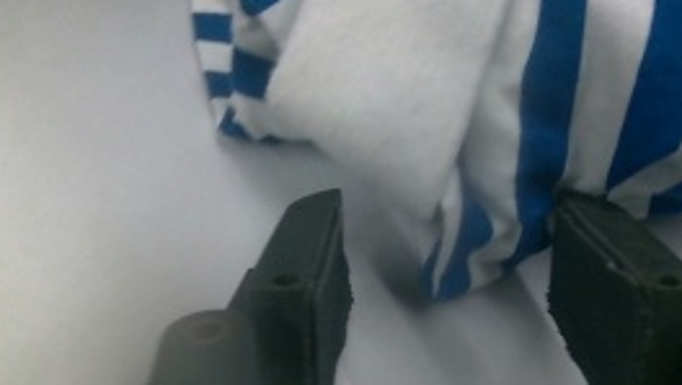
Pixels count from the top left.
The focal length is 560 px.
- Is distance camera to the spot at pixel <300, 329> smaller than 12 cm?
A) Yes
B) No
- A
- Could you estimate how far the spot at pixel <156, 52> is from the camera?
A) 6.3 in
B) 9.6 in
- A
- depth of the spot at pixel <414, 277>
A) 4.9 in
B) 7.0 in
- A
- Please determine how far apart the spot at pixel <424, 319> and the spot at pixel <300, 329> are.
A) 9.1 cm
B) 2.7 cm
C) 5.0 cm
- C
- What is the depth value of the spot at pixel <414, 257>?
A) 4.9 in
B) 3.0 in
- A
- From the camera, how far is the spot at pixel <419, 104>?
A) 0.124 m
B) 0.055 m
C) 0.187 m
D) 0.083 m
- D
